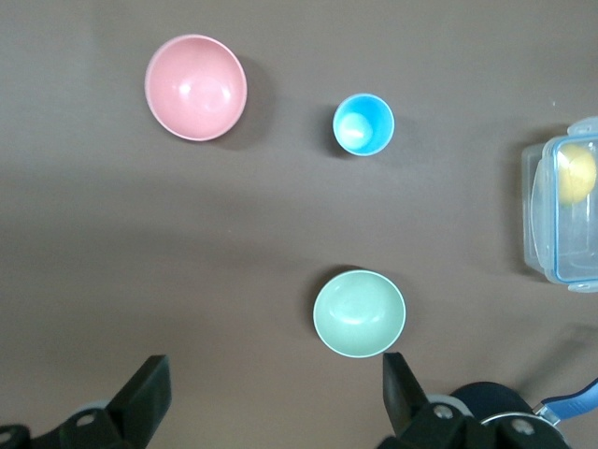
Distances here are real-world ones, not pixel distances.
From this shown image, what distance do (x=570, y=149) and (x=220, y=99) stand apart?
48.4 centimetres

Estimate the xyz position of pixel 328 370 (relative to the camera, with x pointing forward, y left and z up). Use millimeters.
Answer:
(600, -45, -241)

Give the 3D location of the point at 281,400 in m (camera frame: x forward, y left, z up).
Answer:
(0.608, 0.033, -0.295)

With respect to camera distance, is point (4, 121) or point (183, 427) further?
point (183, 427)

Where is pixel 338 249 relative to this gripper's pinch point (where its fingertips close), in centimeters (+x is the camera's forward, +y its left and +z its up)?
(40.2, -6.9, 2.3)

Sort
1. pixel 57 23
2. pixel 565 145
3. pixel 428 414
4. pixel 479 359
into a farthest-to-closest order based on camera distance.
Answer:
pixel 479 359 → pixel 57 23 → pixel 565 145 → pixel 428 414

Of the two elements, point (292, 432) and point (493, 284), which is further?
point (292, 432)

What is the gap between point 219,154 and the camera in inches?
21.43

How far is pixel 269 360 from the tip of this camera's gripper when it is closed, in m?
0.47

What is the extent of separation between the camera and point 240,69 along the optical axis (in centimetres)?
49.4

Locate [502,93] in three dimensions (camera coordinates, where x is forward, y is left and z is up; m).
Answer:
(0.524, -0.294, 0.194)

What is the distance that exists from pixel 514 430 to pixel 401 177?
0.48m

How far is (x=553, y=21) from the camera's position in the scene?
507 mm

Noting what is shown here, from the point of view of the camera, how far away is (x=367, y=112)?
508 millimetres

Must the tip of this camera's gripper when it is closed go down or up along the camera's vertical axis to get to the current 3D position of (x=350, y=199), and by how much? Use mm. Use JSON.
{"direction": "up", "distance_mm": 100}

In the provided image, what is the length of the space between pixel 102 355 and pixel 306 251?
0.39 m

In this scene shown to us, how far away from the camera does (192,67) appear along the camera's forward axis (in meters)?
0.51

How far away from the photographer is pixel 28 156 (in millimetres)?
549

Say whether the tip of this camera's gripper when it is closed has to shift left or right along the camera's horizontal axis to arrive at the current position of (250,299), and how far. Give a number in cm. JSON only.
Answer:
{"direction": "left", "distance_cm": 7.0}

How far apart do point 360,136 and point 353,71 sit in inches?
3.67

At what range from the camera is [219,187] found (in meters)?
0.55

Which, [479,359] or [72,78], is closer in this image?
[72,78]

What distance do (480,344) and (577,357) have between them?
6.35 inches

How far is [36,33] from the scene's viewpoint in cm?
52.1

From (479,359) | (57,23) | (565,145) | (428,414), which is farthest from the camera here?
(479,359)

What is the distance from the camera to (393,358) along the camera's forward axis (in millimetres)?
139

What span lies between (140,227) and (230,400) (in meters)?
0.32
